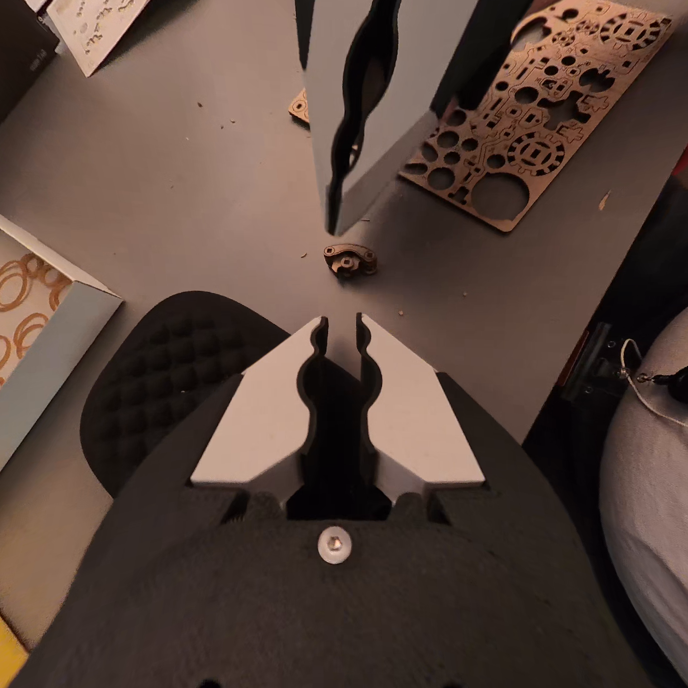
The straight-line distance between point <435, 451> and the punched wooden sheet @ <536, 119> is 0.215 m.
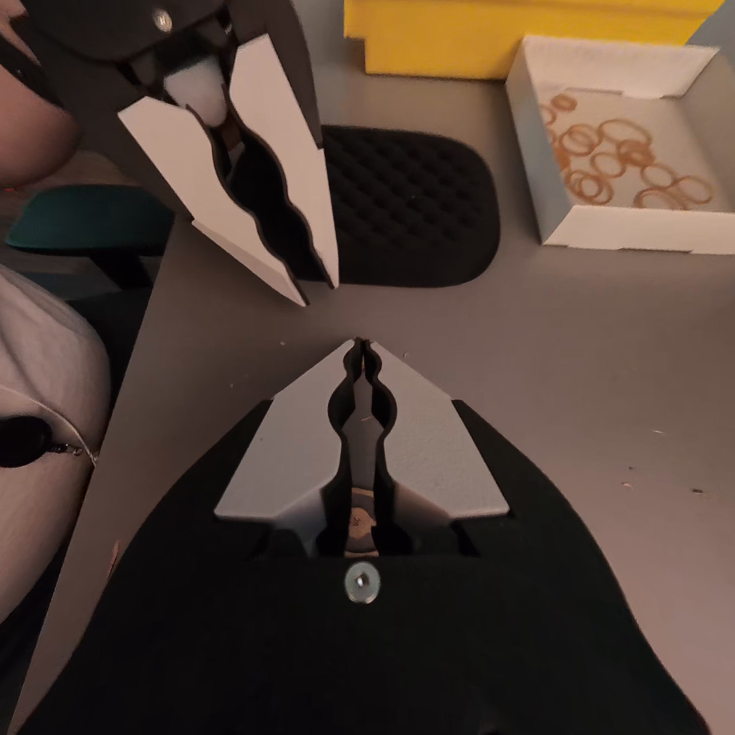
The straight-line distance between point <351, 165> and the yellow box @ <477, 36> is 0.173 m.
